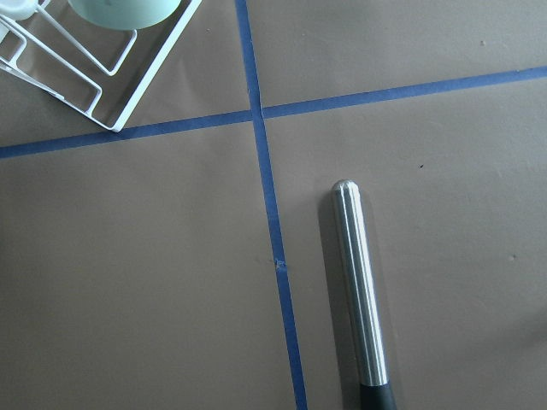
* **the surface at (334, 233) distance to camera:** 34.9 centimeters
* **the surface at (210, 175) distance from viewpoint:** 34.6 centimeters
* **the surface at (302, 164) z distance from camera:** 34.7 centimeters
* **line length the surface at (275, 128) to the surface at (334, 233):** 10.5 centimeters
